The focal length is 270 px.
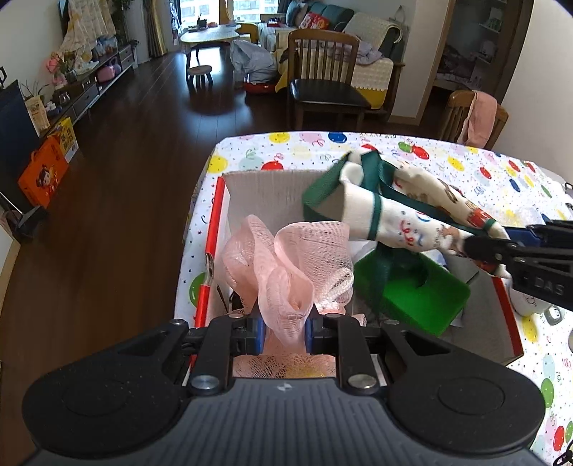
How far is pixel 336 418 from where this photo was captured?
0.046 meters

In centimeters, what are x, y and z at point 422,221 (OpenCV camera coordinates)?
(10.3, -1.3, 18.1)

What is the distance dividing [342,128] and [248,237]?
1.839 metres

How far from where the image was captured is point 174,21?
3.187 m

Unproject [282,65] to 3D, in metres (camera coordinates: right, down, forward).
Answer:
(-0.012, -1.383, 1.814)

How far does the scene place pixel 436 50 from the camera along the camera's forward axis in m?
1.458

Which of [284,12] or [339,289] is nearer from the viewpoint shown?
[339,289]

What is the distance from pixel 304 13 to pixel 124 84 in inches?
99.36

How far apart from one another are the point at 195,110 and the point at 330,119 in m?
1.140

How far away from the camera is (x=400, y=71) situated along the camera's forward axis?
1.605 meters

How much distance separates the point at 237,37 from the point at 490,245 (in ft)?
10.125

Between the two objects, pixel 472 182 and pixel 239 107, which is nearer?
pixel 472 182

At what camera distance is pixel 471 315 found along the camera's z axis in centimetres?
23.3

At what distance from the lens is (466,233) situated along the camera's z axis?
17.3 centimetres

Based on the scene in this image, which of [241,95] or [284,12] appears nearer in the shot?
[241,95]

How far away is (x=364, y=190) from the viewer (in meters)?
0.181

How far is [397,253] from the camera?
21.6 cm
